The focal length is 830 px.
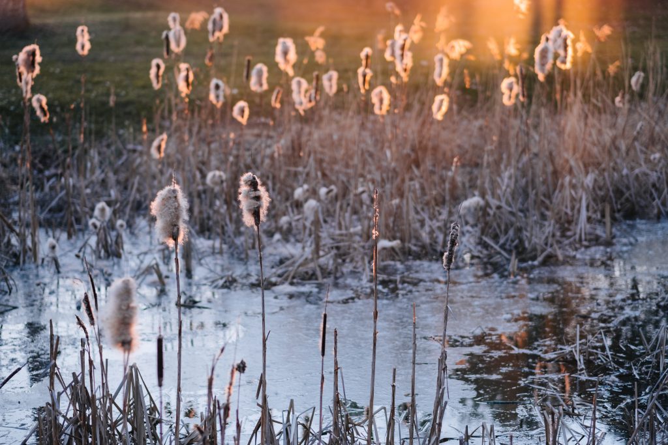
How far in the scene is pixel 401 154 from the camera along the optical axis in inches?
206

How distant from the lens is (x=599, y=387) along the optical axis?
280cm

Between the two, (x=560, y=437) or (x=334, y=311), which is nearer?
(x=560, y=437)

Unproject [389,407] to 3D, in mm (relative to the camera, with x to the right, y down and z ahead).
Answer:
(174, 576, 2568)

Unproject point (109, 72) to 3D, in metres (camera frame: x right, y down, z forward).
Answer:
(-3.07, -2.05, 11.27)

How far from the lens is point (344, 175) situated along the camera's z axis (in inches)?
215

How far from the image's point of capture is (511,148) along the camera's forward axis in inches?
213

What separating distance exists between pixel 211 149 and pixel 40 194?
1.32m

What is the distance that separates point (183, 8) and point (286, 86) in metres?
13.1

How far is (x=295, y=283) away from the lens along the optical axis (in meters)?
4.21

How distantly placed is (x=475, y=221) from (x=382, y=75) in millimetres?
6798

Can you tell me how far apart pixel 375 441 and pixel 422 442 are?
0.26 meters

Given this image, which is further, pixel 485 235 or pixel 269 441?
pixel 485 235

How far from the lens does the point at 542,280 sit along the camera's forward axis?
4176 millimetres

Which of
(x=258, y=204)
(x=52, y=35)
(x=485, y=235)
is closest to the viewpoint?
(x=258, y=204)

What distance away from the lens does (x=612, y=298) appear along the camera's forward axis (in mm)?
3811

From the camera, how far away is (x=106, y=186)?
19.6 feet

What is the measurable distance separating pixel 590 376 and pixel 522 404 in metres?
0.40

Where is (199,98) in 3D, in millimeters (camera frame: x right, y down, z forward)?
(-1588, -1461, 9734)

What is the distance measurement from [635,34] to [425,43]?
3.68 metres

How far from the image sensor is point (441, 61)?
17.3 ft

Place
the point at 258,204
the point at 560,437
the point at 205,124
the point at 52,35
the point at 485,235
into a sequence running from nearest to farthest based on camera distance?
the point at 258,204
the point at 560,437
the point at 485,235
the point at 205,124
the point at 52,35

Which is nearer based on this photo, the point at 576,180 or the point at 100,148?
the point at 576,180
